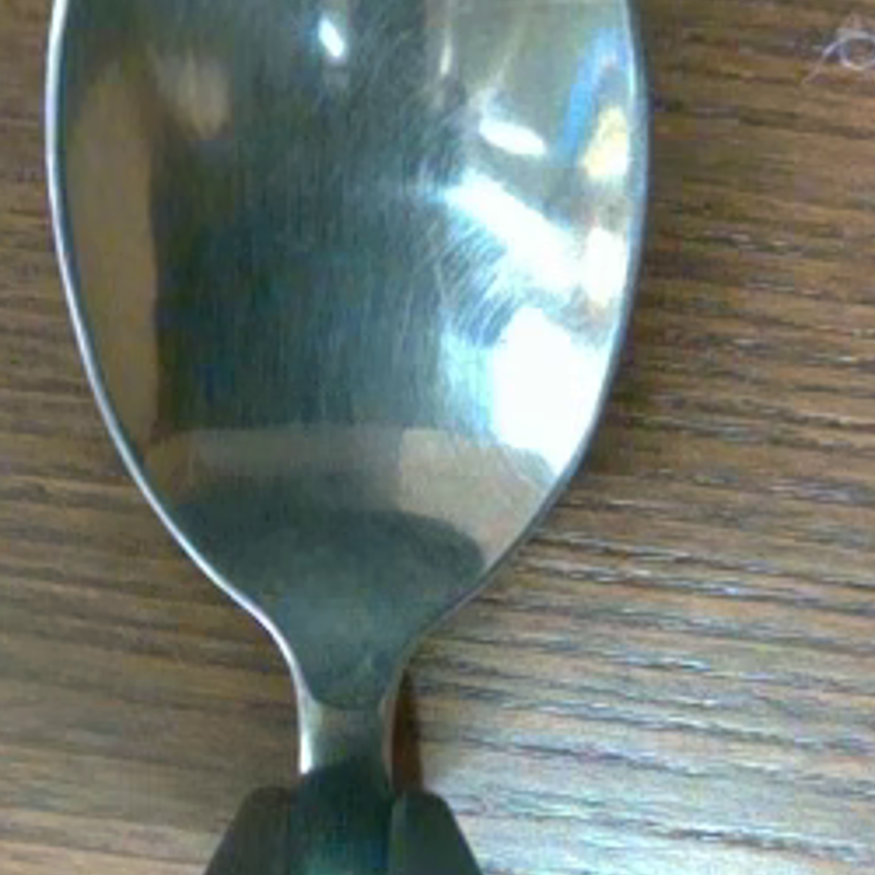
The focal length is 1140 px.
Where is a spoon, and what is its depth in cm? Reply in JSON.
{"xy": [351, 117], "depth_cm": 8.2}
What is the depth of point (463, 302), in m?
0.08
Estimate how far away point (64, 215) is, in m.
0.09
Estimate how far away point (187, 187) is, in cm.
8.6
